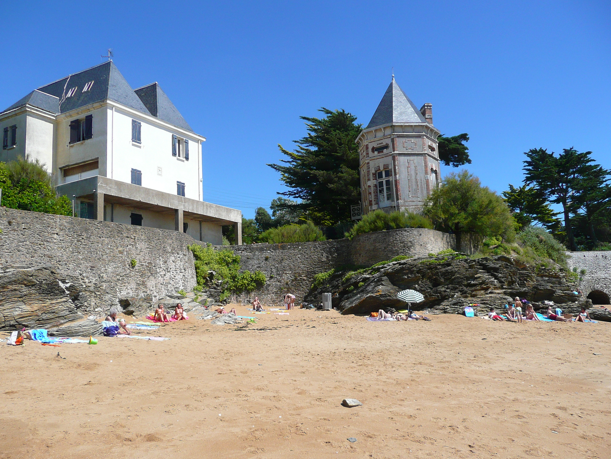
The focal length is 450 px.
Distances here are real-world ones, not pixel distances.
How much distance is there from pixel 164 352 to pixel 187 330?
12.5ft

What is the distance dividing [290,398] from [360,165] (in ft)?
65.2

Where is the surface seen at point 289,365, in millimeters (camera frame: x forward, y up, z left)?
(8843, -2655, 317)

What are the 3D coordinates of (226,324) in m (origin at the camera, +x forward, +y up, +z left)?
(14.90, -3.10, 2.59)

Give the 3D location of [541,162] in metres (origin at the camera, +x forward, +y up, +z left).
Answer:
(36.50, 5.39, -18.99)

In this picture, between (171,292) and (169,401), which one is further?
(171,292)

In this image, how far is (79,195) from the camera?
62.0 ft

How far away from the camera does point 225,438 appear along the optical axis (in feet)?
17.3

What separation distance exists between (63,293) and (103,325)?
5.08 feet

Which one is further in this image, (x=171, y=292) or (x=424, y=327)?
(x=171, y=292)

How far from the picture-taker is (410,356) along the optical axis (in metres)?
10.2

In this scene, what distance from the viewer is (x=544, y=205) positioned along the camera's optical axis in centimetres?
3506

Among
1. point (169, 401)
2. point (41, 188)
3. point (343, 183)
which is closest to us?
point (169, 401)

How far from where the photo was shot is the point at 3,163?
681 inches

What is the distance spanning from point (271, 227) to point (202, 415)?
1251 inches

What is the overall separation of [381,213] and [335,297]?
4.38 metres

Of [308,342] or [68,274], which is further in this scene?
[68,274]

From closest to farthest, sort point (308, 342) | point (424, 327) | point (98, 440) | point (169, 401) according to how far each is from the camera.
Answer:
1. point (98, 440)
2. point (169, 401)
3. point (308, 342)
4. point (424, 327)

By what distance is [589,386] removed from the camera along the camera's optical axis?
8.15 meters

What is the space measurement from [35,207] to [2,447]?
42.2 ft

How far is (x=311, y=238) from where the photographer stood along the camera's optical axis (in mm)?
22954

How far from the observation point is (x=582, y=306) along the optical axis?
1792 cm

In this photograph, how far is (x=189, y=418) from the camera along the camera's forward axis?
582cm
